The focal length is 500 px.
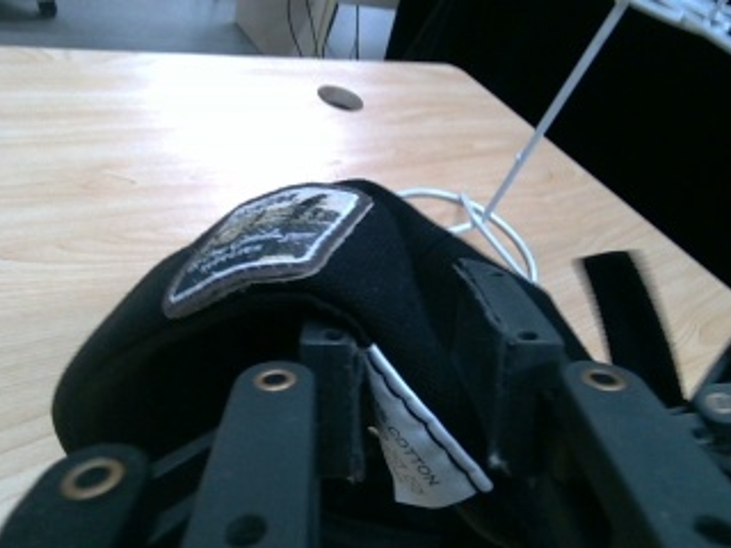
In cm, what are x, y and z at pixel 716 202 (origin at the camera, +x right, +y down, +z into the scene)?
(64.9, -13.4, 92.3)

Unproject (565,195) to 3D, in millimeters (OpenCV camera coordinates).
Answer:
(205, -81, 511)

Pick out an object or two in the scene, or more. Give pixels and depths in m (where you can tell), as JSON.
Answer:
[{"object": "black strap", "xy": [629, 318]}, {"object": "cap", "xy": [352, 284], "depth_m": 0.091}, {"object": "word COTTON", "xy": [412, 455], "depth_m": 0.091}, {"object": "grey badge", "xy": [268, 243], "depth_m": 0.100}]

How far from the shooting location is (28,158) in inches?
12.17

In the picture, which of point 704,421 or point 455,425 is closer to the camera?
point 455,425

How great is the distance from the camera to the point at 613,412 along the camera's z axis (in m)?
0.064

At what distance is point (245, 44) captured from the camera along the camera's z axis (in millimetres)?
1784

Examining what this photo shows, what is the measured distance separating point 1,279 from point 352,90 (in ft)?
1.271

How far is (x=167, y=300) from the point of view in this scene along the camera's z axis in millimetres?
99

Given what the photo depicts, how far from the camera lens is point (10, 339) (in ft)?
0.742

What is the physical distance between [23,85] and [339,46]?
1502 mm

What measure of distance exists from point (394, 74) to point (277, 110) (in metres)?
0.207

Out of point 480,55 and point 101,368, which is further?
point 480,55

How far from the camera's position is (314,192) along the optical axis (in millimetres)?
129

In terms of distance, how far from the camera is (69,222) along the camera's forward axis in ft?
0.935

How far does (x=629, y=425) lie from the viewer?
61mm

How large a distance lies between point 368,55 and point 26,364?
1.699 meters

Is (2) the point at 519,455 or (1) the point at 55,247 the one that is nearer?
(2) the point at 519,455
